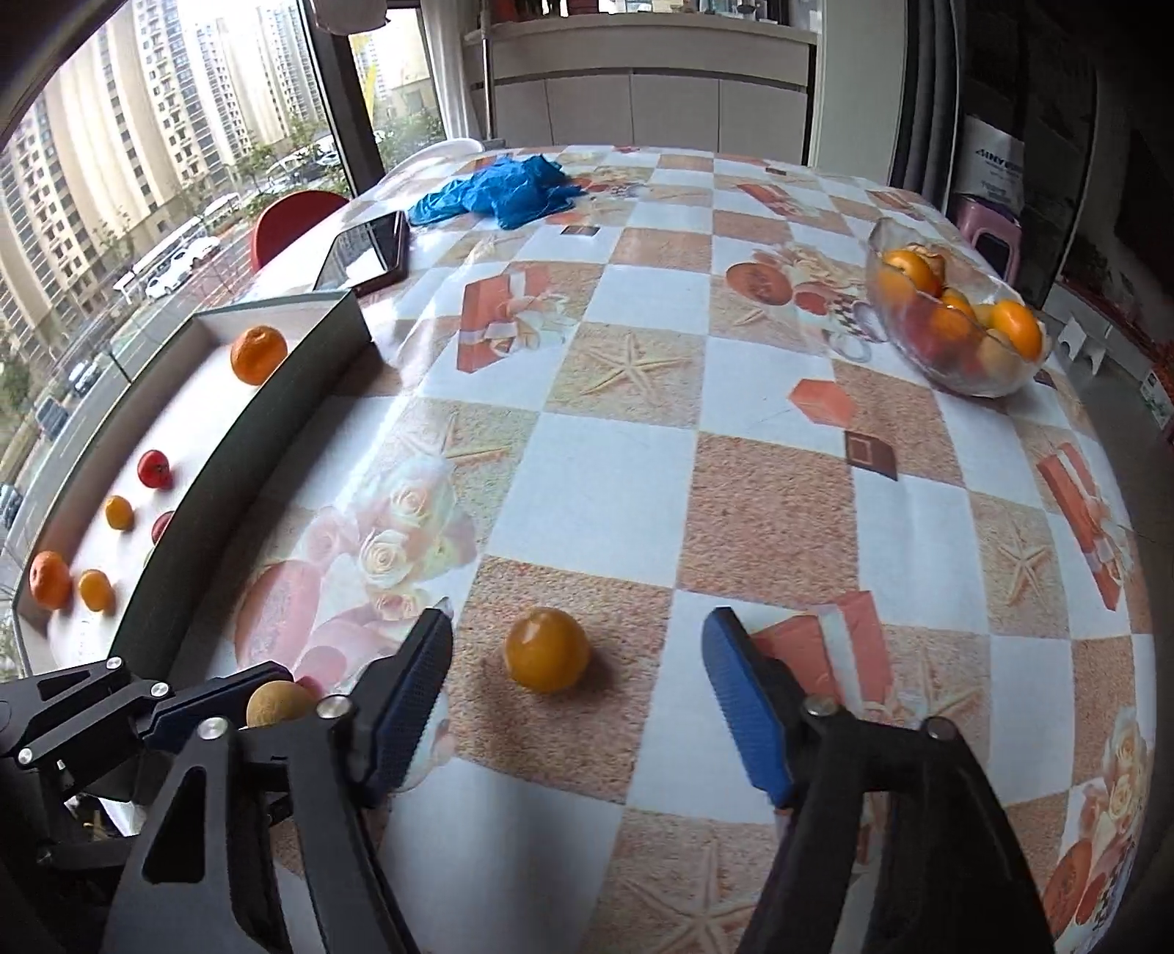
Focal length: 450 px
[request] Of the two ends of the x-interval covering the red chair at (293, 213) and the small orange-yellow fruit at (547, 649), which, left or right, is set by the red chair at (293, 213)?
[reply] left
[request] Suppose a cable pulls the red chair at (293, 213) and the phone at (366, 249) toward the lens at the same speed. Does the red chair at (293, 213) arrive first?
[reply] no
[request] If the phone at (366, 249) slid into the small orange-yellow fruit at (547, 649), which way would the small orange-yellow fruit at (547, 649) get knocked from the camera's view, left or right?
[reply] right
[request] If two balls were rolled at equal speed straight from the camera, one to the small orange-yellow fruit at (547, 649) and one to the red chair at (293, 213), which object would be hit later, the red chair at (293, 213) or the small orange-yellow fruit at (547, 649)?
[reply] the red chair
